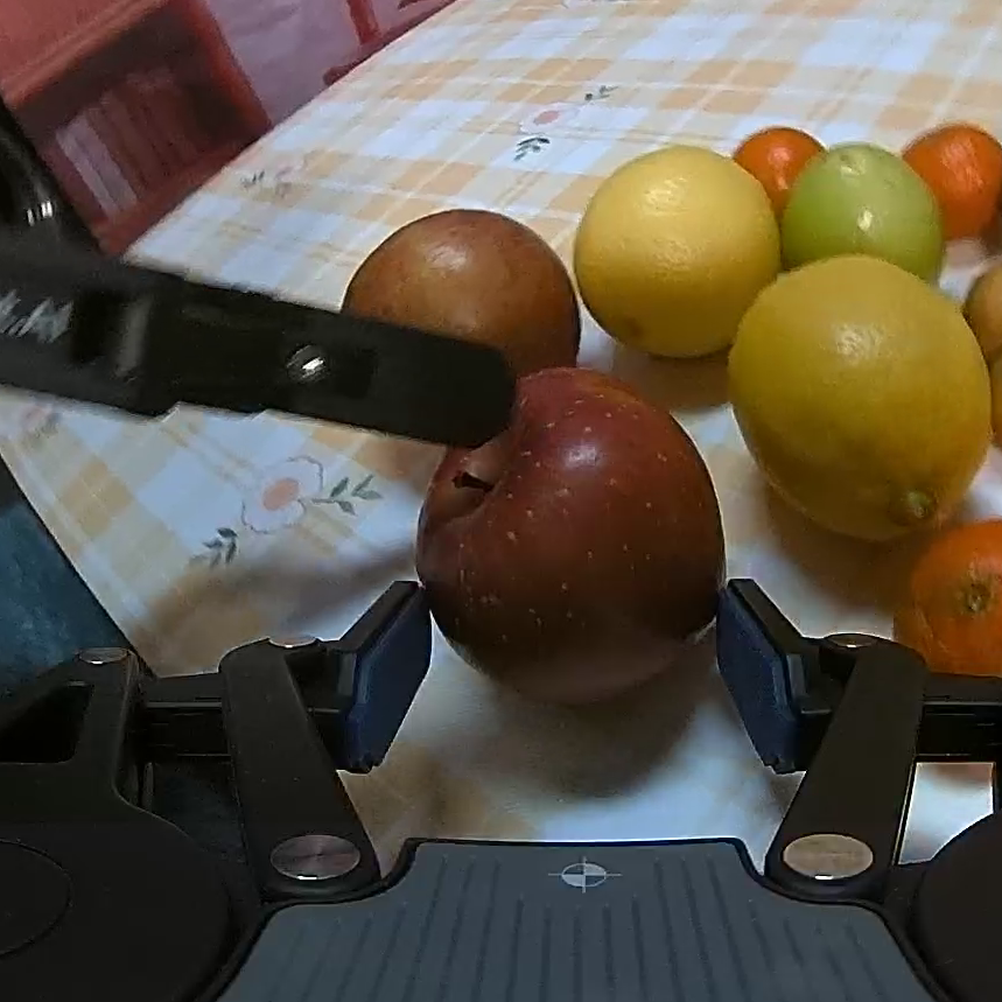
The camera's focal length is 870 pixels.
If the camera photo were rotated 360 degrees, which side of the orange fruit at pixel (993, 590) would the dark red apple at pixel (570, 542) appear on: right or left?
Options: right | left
left

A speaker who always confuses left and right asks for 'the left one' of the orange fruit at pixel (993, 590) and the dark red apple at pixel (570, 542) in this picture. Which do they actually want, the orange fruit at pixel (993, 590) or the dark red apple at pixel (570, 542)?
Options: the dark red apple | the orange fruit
the orange fruit

